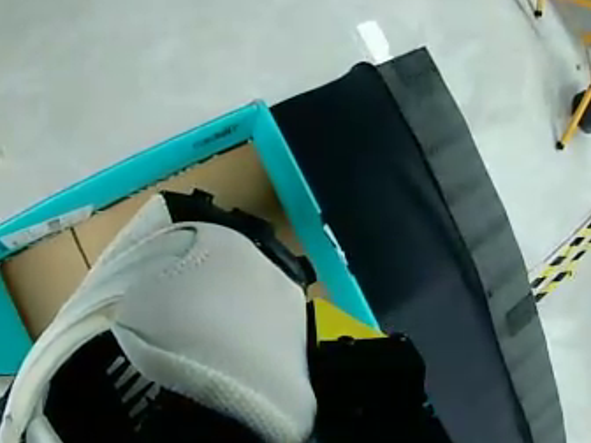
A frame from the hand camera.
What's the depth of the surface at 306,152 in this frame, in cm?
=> 45.2 centimeters.
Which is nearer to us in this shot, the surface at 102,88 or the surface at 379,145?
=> The surface at 379,145.
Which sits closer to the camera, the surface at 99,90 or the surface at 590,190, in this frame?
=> The surface at 99,90.
